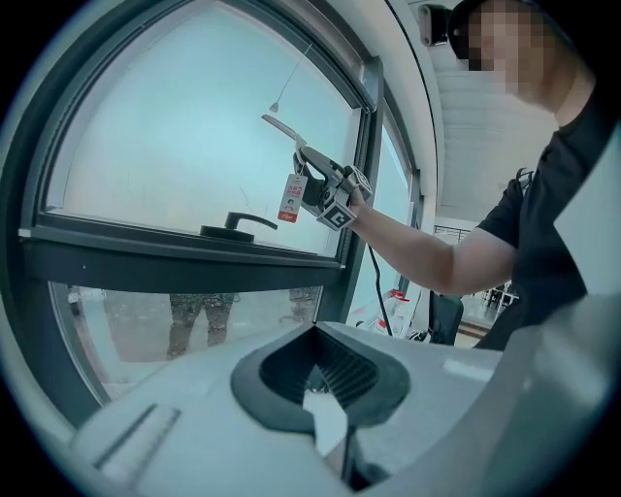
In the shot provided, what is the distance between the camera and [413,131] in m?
1.134

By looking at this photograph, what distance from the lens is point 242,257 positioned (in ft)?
0.910

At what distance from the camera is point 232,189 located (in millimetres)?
297

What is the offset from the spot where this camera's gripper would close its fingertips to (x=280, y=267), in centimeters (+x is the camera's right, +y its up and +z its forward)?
(-8.4, 0.9, 24.9)

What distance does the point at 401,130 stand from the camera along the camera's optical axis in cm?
116.6

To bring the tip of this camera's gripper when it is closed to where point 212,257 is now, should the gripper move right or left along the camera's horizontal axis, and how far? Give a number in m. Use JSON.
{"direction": "left", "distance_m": 0.187}

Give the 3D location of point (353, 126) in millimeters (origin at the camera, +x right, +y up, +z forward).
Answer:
(193, 563, 539)

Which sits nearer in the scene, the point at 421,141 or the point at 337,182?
the point at 337,182

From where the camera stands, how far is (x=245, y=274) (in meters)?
0.295

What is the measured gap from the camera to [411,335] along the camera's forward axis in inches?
64.20

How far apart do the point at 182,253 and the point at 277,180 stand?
293 millimetres

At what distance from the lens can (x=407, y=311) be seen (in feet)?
4.115

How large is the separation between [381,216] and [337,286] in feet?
1.206

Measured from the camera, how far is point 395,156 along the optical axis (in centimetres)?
111.9

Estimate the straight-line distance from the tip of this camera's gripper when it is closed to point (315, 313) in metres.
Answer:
0.578

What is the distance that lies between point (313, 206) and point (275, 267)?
0.170m

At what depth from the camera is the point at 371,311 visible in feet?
3.971

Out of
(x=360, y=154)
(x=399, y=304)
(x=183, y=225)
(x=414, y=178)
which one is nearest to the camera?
(x=183, y=225)

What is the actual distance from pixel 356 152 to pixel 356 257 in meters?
0.440

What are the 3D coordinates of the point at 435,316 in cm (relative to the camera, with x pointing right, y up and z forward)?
(105.8, -57.8, 96.4)

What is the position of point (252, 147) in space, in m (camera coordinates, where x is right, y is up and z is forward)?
(-0.147, 0.256, 0.307)

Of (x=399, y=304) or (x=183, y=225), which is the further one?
(x=399, y=304)

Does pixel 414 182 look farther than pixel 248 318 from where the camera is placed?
Yes

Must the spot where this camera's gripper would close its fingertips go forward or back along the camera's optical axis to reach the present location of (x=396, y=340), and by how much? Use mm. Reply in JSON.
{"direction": "back", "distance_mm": 38}

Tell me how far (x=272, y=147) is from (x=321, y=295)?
22.84 inches

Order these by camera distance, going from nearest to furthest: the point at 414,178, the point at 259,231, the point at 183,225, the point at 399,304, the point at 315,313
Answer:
the point at 183,225
the point at 259,231
the point at 315,313
the point at 399,304
the point at 414,178

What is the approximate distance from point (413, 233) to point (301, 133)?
17.23 inches
